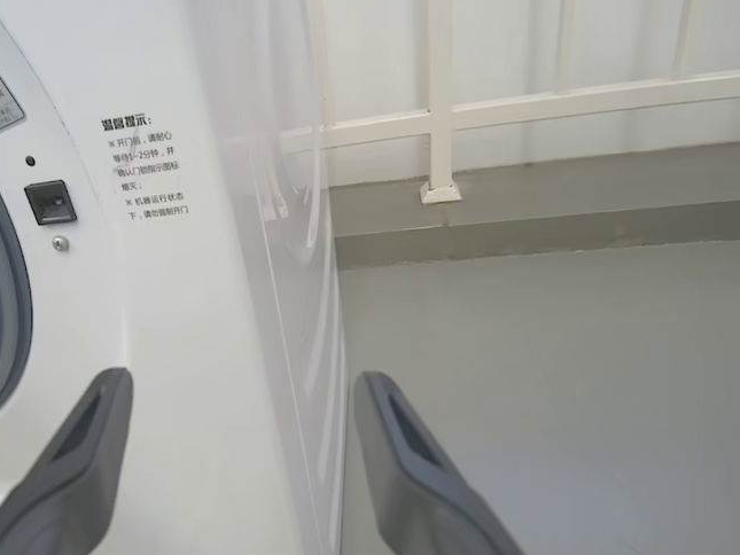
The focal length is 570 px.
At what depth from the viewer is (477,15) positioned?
96.6 centimetres

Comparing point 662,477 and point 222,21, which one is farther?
point 662,477

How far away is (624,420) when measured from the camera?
71.3cm

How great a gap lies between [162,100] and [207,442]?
19.0cm

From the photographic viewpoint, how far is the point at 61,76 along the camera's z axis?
20.3cm

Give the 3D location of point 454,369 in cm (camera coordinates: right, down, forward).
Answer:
(11.0, 12.5, 80.3)

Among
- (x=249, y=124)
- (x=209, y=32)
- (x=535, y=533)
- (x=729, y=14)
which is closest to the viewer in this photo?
(x=209, y=32)

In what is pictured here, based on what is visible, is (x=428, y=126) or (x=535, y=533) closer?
(x=535, y=533)

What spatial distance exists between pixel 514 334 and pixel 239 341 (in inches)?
25.42

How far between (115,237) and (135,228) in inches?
0.47

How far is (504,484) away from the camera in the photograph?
64.3 cm

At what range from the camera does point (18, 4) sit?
7.44 inches

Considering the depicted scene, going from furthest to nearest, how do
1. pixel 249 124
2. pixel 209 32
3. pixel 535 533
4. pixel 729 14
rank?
pixel 729 14
pixel 535 533
pixel 249 124
pixel 209 32

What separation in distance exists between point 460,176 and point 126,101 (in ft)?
3.26

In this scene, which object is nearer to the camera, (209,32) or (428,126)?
(209,32)

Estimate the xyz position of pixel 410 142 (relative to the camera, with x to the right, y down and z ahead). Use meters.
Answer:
(0.070, -0.247, 1.093)

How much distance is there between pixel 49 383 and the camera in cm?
31.3

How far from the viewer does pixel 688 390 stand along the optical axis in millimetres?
749

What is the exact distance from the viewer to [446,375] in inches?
31.33

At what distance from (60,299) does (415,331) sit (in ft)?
2.12

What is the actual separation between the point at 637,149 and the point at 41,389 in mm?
1121

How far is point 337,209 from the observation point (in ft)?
3.57

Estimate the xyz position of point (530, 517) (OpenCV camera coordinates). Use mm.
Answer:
(157, 242, 609)
